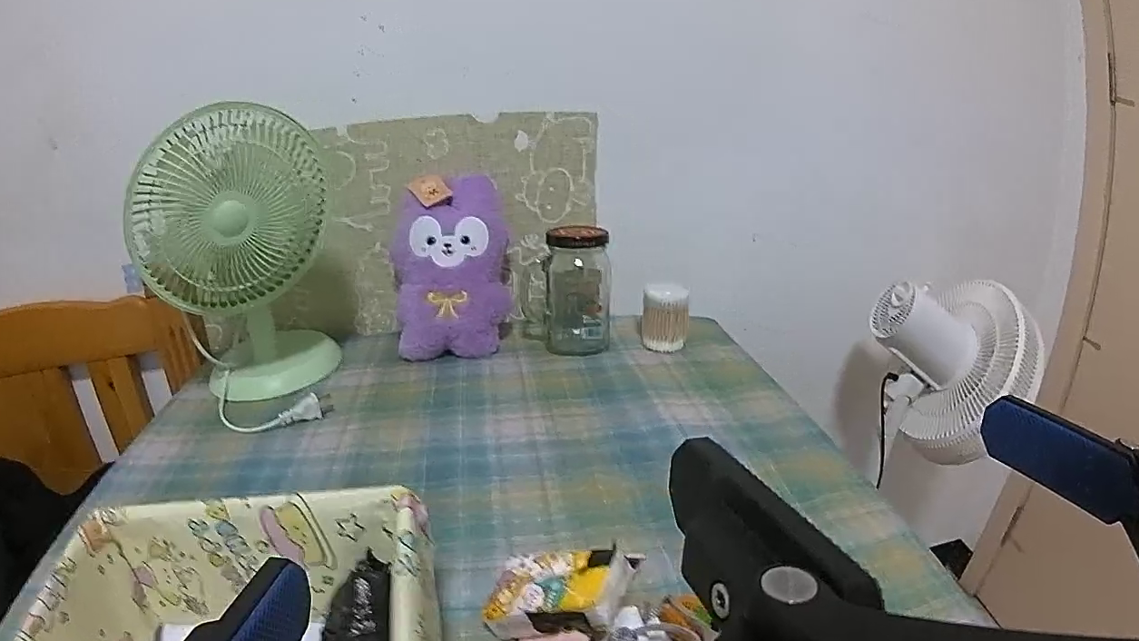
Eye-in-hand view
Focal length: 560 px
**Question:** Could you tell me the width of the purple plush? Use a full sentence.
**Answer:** The real-world width of the purple plush is close to 12.6 cm.

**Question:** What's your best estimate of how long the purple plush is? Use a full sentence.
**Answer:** From one end to the other, the purple plush is roughly 18.3 cm.

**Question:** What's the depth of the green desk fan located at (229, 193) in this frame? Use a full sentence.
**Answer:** The green desk fan located at (229, 193) is at a depth of 44.0 cm.

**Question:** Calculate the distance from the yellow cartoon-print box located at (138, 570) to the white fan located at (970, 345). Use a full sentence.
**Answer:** The yellow cartoon-print box located at (138, 570) and the white fan located at (970, 345) sit about 93.4 cm from each other.

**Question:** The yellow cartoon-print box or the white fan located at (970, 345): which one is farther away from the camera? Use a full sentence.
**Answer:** Ranking the yellow cartoon-print box and the white fan located at (970, 345) by depth, the farther comes out as the white fan.

